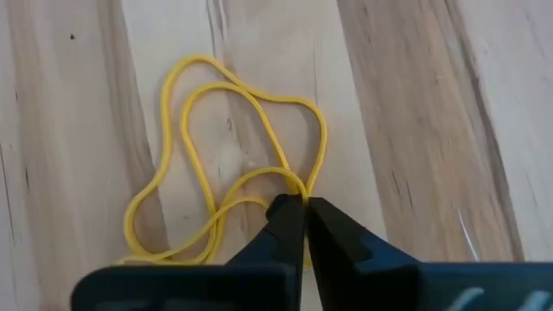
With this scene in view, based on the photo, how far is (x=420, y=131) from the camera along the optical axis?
9.1cm

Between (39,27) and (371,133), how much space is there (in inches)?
5.22

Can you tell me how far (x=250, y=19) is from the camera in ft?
0.32

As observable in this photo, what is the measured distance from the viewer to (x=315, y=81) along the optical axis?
0.10m

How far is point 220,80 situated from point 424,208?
0.269 ft

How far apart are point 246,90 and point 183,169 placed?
3.7 cm

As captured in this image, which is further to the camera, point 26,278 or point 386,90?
point 26,278

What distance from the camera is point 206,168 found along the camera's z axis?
0.10 metres

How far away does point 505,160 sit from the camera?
8.8cm

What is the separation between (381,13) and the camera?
9.2 cm

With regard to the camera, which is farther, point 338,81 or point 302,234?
point 338,81

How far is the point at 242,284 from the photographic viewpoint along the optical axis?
0.04 metres

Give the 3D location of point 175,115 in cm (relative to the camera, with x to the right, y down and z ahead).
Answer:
(-3.8, -1.5, 10.2)

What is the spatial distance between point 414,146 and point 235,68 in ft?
0.22

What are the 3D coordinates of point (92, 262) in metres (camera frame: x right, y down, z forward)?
(-0.074, 0.042, 0.110)

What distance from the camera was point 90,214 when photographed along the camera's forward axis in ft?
0.36

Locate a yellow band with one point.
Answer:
[233,164]
